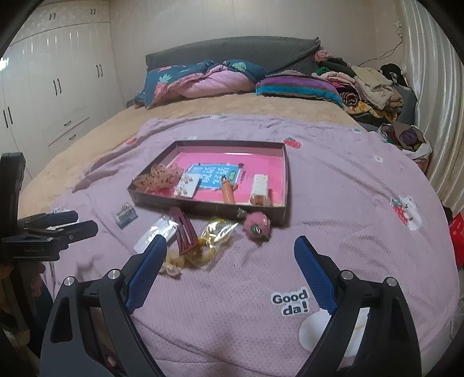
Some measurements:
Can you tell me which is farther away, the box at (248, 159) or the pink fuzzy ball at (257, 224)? The box, by depth.
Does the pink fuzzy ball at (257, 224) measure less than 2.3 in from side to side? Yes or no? Yes.
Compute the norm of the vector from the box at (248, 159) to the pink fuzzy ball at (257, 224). My estimate is 22.9 cm.
